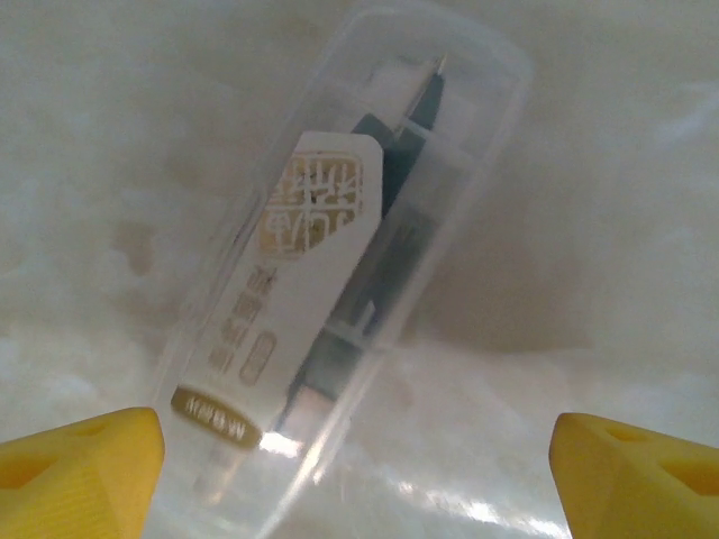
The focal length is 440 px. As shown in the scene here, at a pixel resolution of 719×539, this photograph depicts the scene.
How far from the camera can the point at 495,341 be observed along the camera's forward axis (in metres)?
0.11

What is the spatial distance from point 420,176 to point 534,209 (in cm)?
2.8

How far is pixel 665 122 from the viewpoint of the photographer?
0.326 ft

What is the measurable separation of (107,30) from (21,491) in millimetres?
99

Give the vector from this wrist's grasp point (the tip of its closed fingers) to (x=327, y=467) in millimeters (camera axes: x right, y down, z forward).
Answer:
(-7, 18, 25)

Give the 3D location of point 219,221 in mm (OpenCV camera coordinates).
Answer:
(-33, -13, 110)

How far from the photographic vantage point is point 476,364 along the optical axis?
11.1 cm

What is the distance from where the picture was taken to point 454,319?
0.11 m

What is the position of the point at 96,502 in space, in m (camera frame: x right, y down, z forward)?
(-0.043, 0.038, 0.073)

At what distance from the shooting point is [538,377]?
11.1 centimetres

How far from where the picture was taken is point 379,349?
0.11 meters

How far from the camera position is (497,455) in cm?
11.5

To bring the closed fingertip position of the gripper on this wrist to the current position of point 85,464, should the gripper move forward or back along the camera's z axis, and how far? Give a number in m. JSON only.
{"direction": "back", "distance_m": 0.024}

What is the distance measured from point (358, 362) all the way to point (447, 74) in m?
0.07

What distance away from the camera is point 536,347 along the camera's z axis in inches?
4.32

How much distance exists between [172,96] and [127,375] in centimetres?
7.4

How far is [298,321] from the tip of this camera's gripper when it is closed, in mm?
27

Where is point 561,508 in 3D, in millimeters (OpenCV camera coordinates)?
(56, 62, 116)

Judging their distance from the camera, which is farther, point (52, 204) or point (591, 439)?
point (52, 204)

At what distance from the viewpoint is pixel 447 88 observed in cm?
10.1

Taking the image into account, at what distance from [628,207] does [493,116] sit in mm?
38

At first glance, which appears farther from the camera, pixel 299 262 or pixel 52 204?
pixel 52 204

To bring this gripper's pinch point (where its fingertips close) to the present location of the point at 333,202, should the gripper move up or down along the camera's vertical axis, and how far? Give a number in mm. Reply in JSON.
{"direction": "up", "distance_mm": 49}

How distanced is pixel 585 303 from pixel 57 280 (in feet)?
0.44

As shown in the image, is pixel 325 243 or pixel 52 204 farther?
pixel 52 204
